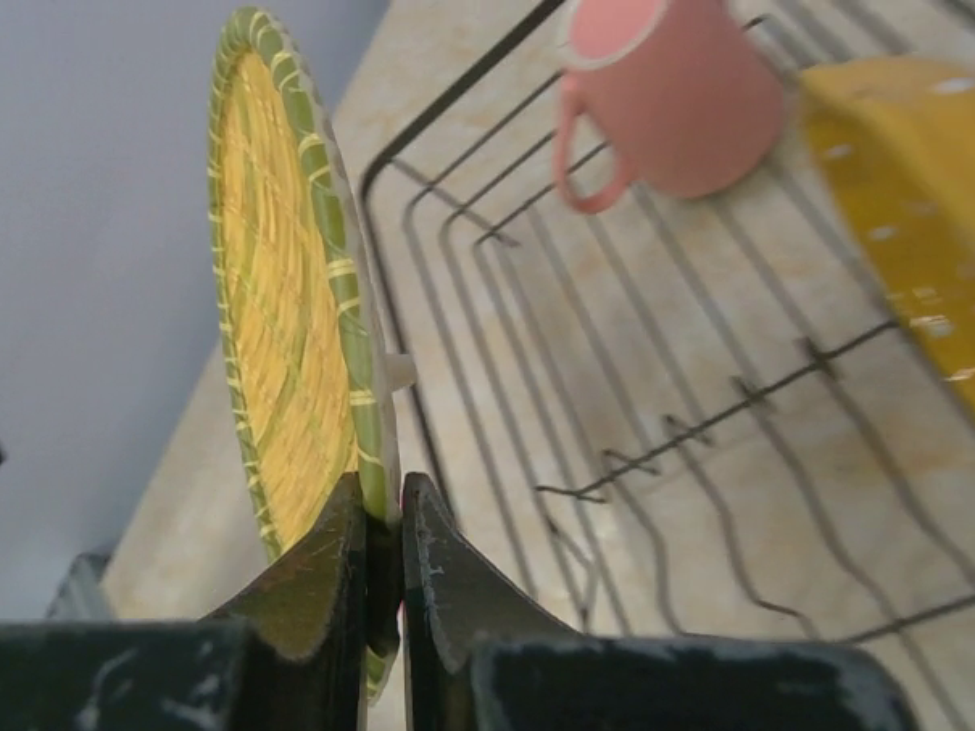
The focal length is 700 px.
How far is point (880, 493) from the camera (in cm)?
29.9
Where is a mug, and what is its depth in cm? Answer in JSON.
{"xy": [672, 84], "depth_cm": 31.3}
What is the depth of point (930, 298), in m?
0.274
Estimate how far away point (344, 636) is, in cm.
6.9
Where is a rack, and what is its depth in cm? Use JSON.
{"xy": [687, 409], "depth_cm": 36.8}
